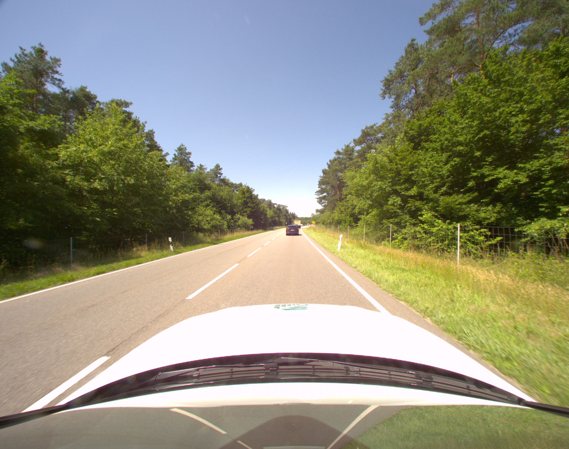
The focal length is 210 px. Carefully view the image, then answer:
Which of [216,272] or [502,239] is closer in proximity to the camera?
[216,272]

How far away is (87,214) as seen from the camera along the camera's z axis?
11654mm

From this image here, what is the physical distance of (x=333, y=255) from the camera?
34.0ft

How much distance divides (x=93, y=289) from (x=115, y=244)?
1657 cm

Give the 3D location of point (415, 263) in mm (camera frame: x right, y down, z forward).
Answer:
(4459, 1406, 7486)

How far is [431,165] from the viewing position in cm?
1179

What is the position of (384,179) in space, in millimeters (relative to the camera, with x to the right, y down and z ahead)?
(7076, -3187, 15747)

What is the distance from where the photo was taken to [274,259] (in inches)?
372

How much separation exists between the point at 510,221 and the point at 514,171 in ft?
8.13

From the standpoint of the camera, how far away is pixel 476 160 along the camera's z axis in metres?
11.5

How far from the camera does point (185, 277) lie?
20.8 feet

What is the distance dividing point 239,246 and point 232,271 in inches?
341

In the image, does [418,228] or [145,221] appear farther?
[145,221]

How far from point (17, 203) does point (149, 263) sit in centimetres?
698

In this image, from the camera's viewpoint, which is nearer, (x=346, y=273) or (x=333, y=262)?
(x=346, y=273)

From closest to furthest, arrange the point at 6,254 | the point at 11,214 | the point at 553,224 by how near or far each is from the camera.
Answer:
the point at 553,224
the point at 11,214
the point at 6,254

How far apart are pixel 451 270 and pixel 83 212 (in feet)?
53.9

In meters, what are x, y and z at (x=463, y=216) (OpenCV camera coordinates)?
(9.74, -0.38, 11.85)

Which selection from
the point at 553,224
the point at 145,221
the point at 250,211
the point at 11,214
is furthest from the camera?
the point at 250,211

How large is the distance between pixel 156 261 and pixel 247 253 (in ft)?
13.8

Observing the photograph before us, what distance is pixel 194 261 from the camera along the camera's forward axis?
9179 mm

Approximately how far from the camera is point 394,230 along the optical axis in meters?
14.8

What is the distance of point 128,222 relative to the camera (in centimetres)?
1544
